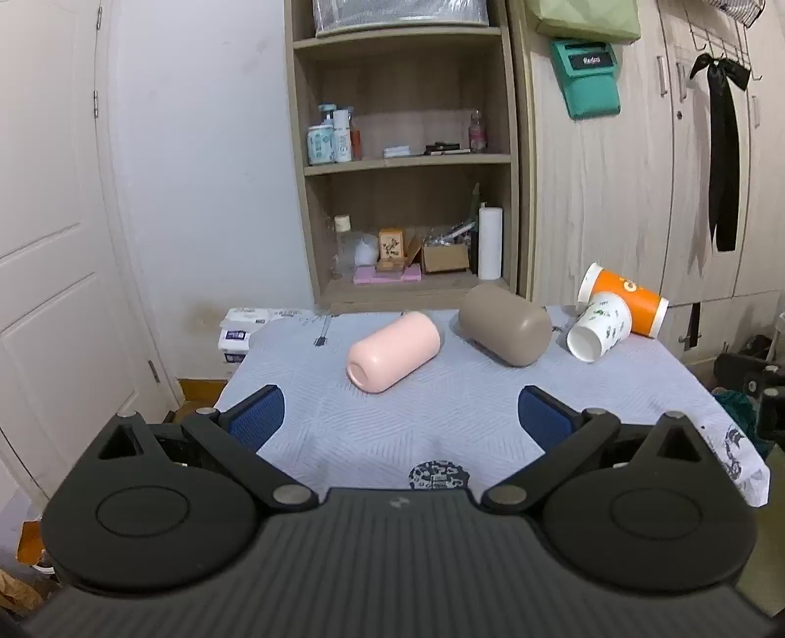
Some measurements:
If the pink cup located at (380,359) and the white leaf-print paper cup located at (606,322) are sorted by x with reverse=True, which ends up last, the white leaf-print paper cup located at (606,322) or the pink cup located at (380,359)?
Answer: The pink cup.
If each half of the frame held a separate inventory, which half's inventory, left or right, would contain the orange cup located at (647,306)?
Answer: Right.
In a mirrored, selfie-style preview of this shot, which way from the white leaf-print paper cup located at (606,322) is the pink cup located at (380,359): left or right?
Answer: Right.
